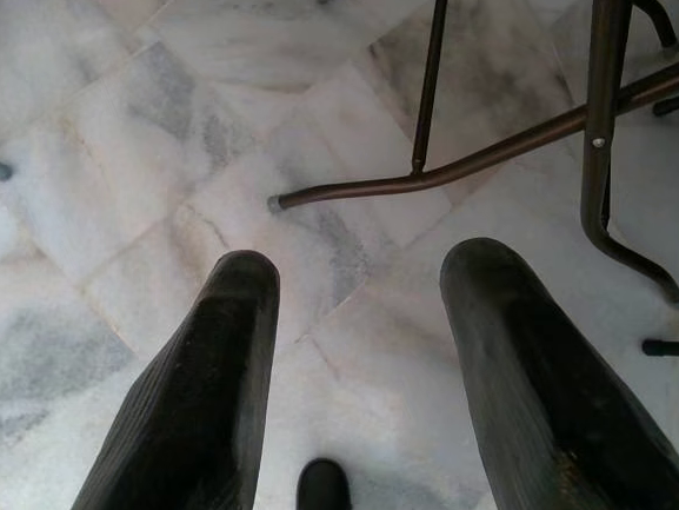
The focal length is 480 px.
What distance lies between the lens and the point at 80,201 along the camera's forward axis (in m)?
0.720

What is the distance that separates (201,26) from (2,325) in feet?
1.865

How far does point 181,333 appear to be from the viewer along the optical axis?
71 mm

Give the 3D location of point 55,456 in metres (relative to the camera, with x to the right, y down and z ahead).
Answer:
(-0.377, 0.267, 0.630)

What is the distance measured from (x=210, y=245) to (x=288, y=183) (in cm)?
15.3

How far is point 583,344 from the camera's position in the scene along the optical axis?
0.070 m

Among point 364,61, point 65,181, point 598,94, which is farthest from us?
point 364,61

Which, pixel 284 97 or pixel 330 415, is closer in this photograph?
pixel 330 415

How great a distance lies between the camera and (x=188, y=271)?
0.698m

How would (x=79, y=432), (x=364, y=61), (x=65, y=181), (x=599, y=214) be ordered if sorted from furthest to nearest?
(x=364, y=61), (x=65, y=181), (x=79, y=432), (x=599, y=214)

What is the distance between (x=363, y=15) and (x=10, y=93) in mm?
606

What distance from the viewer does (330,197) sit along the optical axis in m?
0.651

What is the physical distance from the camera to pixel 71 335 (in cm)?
66.9

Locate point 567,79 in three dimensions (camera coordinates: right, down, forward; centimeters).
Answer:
(39.6, -30.4, 83.0)

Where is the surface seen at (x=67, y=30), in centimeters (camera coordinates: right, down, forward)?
(-46.9, -38.8, 80.9)

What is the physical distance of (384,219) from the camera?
0.730 meters

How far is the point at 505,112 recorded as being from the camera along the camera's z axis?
0.797 m

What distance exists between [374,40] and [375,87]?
9.5 cm

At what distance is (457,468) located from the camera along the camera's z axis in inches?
25.50

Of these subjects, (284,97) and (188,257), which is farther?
(284,97)

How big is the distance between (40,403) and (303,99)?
1.934 feet

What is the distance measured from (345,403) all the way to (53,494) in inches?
15.67
